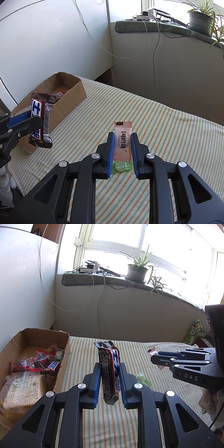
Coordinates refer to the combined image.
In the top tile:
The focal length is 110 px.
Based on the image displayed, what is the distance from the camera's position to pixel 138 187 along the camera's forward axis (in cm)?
15.4

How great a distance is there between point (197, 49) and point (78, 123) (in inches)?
22.54

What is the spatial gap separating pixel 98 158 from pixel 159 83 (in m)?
0.61

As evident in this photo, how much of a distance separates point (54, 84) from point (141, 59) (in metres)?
0.47

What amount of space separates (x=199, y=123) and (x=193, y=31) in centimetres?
42.0

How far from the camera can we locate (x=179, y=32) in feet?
1.00

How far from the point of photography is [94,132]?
0.792ft

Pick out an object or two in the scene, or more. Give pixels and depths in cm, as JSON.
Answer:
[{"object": "green candy", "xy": [121, 168], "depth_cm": 17.9}, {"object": "chocolate bar", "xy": [46, 120], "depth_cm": 12.7}, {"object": "box", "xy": [69, 103], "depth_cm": 27.3}, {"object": "pink packet", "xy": [122, 140], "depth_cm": 12.1}]

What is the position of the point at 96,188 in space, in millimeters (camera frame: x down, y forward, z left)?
(144, 161, 32)

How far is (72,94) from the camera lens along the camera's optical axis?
26.9 centimetres

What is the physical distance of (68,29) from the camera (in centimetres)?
32.8

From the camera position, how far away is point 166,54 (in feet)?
1.39

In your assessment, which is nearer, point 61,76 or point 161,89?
point 61,76

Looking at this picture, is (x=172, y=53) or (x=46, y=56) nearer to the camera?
(x=46, y=56)

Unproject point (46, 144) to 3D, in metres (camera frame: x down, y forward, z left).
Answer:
(0.051, 0.135, 0.103)

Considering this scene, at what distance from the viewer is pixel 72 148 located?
22.2 centimetres

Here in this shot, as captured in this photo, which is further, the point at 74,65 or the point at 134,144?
the point at 74,65

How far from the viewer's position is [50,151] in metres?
0.22
